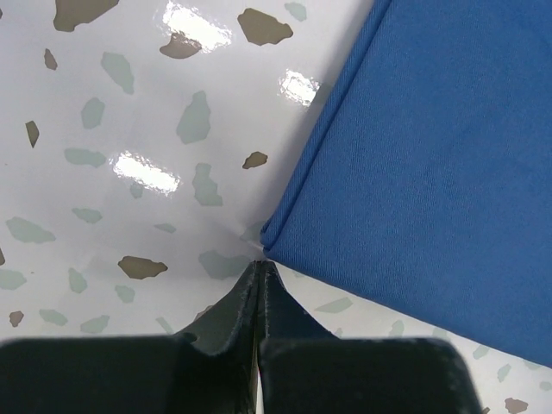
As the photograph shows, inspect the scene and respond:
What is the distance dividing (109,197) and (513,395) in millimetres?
257

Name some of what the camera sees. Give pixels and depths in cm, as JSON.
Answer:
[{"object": "cloth", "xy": [431, 155], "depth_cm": 13.8}, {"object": "table", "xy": [103, 129], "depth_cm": 12.2}]

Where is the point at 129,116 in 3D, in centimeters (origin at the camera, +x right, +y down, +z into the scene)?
(-5.5, -3.4, 12.2)

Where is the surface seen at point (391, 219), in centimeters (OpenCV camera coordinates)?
(4.6, 0.4, 14.2)

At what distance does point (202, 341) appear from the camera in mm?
68

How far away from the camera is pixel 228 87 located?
4.85 inches

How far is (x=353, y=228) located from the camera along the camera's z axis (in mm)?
139

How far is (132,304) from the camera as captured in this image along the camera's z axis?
0.150 m

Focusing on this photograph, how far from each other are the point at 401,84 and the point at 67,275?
15.6cm

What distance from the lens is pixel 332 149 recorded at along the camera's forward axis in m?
0.129

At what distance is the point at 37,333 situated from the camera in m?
0.148

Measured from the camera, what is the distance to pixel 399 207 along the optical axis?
141 millimetres

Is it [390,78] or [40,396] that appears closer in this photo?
[40,396]

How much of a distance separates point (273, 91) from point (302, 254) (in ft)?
0.211

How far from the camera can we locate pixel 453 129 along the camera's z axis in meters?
0.136

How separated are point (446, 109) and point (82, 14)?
135 millimetres

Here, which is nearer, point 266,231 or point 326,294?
point 266,231
